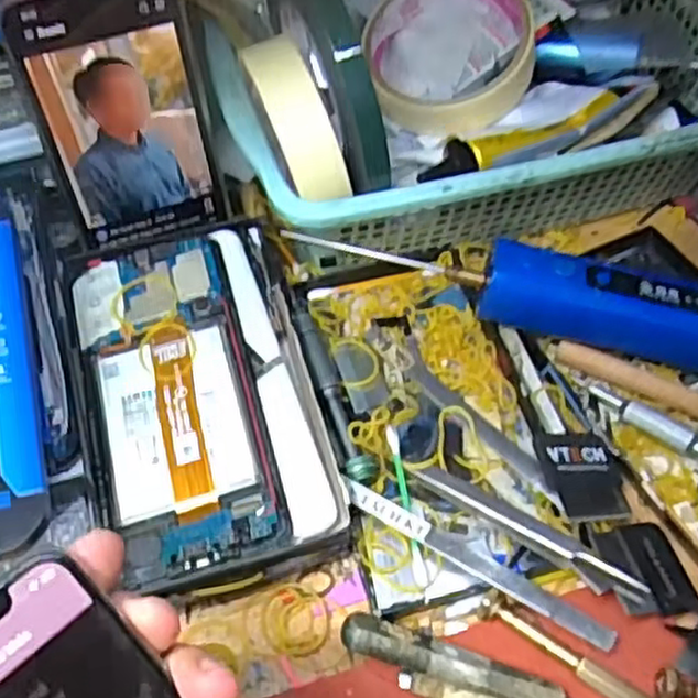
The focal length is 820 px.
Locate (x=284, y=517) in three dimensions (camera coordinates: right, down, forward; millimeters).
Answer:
(-26, 67, 327)

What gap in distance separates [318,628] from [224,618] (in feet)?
0.128

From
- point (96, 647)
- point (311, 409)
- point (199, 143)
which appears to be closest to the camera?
point (96, 647)

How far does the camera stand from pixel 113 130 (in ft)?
1.230

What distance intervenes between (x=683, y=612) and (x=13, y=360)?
0.916ft

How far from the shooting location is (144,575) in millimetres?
314

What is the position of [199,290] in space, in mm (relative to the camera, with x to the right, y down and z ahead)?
(-69, -27, 379)

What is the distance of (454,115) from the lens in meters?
0.415

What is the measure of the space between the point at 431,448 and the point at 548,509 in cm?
5.6

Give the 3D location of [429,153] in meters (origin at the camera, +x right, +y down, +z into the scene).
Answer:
(0.041, -0.099, 0.417)

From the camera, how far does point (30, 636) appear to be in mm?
205

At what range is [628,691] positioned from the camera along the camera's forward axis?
30.8cm

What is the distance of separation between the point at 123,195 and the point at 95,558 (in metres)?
0.225

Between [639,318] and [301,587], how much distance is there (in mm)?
195

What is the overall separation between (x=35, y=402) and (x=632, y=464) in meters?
0.250

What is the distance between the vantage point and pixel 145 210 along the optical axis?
408 millimetres

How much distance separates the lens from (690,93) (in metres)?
0.458

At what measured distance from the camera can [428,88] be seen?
42.7 cm

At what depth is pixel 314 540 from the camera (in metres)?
0.330

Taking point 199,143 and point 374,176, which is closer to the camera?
point 374,176

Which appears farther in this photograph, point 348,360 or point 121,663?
point 348,360

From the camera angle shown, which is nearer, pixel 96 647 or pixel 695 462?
pixel 96 647

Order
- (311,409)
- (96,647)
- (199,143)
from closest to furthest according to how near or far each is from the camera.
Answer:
1. (96,647)
2. (311,409)
3. (199,143)
